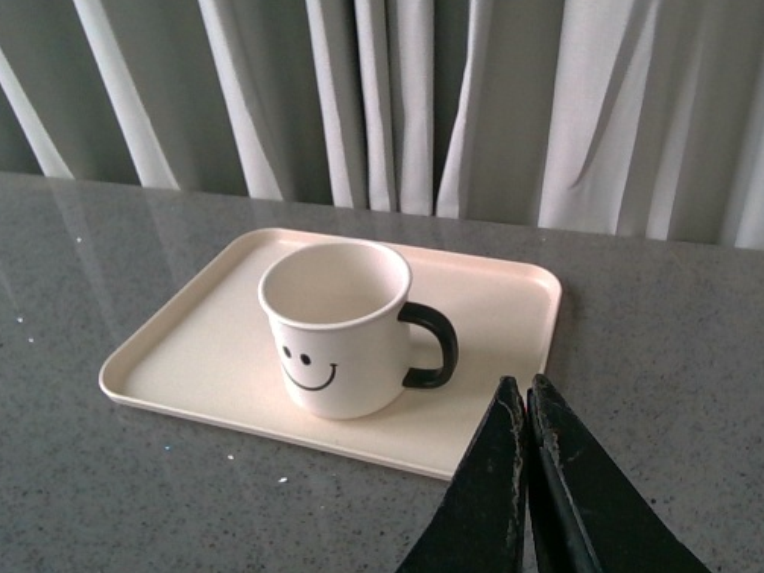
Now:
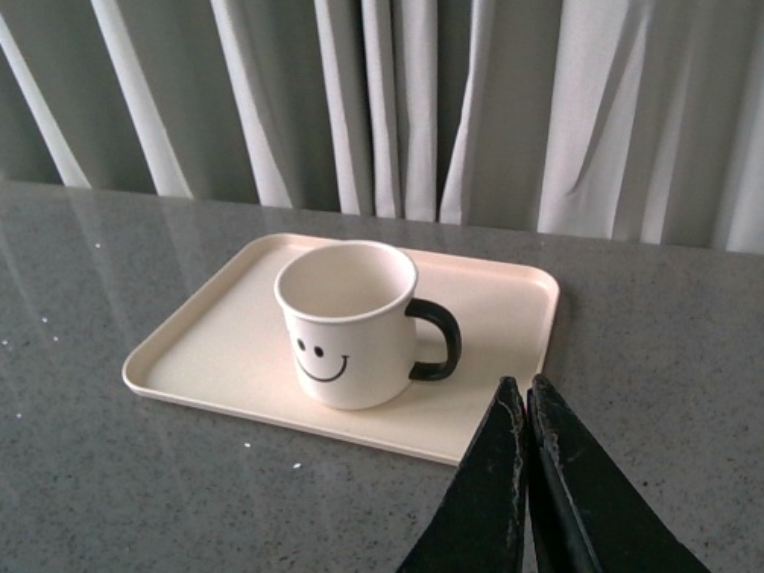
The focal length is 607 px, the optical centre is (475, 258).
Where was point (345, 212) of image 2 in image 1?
[338, 204]
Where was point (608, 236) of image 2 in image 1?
[612, 231]
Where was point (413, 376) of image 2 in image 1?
[407, 383]
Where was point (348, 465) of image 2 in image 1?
[337, 480]
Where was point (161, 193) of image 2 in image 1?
[146, 185]
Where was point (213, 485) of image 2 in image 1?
[193, 502]
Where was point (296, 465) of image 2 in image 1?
[282, 480]
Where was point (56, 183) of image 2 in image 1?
[37, 173]
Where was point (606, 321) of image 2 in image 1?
[611, 323]
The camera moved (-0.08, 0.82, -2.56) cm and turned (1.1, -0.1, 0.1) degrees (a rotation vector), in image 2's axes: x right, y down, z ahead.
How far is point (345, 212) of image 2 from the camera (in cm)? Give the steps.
Same point in image 1: (338, 204)
Lens distortion: small
With the camera's turn undone = (338, 204) rotated by (-1.1, 0.1, -0.1) degrees = (339, 216)
Shift in x = 339 - 345 = -6 px, too small to triangulate
Estimated depth ≈ 68.1 cm
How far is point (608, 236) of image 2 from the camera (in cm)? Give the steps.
Same point in image 1: (612, 231)
Lens distortion: small
With the camera's turn undone = (612, 231) rotated by (-1.1, 0.1, -0.1) degrees = (613, 242)
Shift in y = 242 - 236 = 6 px, too small to triangulate
Estimated depth ≈ 61.7 cm
